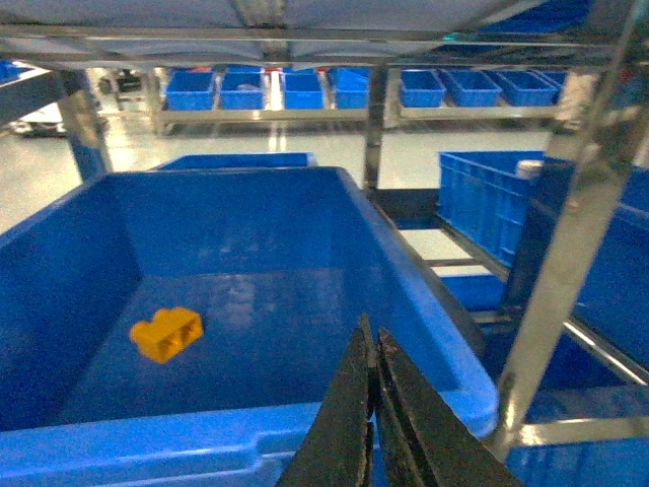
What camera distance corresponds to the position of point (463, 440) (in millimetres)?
66

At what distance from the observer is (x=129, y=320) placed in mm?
547

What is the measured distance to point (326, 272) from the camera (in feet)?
2.15

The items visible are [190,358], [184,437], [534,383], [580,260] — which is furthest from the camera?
[190,358]

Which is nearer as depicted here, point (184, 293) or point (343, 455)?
point (343, 455)

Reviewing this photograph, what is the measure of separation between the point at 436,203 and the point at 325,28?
745 mm

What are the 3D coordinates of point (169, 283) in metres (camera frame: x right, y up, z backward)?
(-0.253, -0.046, -0.632)

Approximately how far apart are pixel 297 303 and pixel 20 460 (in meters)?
0.43

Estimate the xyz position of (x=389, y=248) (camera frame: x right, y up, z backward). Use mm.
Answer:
(48, 5, -347)

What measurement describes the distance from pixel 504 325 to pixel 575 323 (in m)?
0.32

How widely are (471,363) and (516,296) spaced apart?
0.14 m

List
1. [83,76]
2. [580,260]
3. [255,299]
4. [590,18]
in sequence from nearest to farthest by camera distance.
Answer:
[590,18], [580,260], [255,299], [83,76]

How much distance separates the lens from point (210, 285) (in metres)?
0.62

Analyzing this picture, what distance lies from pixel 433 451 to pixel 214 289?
1.914ft

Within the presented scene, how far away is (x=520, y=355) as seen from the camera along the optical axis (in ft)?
1.12

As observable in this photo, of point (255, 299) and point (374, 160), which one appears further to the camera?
point (374, 160)

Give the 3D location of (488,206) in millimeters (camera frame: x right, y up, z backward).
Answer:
(305, 94, -806)

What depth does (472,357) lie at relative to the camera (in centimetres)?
22.0

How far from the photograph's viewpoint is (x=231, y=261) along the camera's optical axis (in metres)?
0.65

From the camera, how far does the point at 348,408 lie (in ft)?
0.24

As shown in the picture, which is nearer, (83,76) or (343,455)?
(343,455)

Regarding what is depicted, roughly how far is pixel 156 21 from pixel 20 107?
0.49m

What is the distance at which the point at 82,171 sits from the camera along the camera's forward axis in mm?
955
